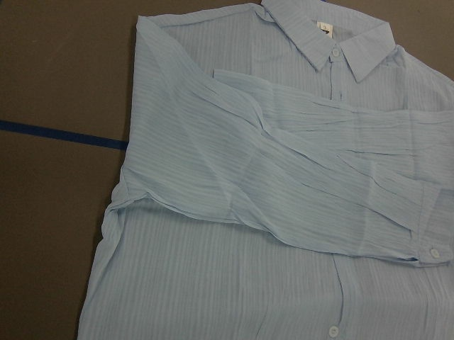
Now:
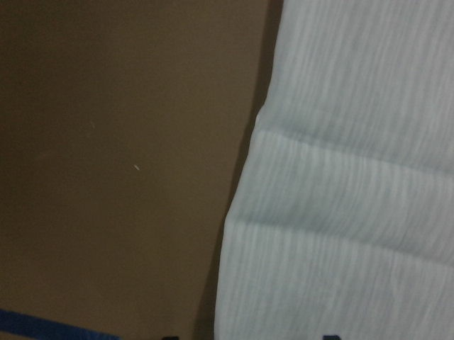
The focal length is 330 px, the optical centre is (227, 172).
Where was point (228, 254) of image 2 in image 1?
out of view
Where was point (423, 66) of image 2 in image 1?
out of view
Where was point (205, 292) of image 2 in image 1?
out of view
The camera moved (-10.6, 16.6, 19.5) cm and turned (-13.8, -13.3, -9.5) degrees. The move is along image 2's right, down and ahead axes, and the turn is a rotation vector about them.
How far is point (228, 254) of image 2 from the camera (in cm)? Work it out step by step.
Same point in image 1: out of view, so can't triangulate
Depth: about 15.0 cm
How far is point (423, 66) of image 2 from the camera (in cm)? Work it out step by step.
Same point in image 1: out of view, so can't triangulate
Depth: about 15.5 cm
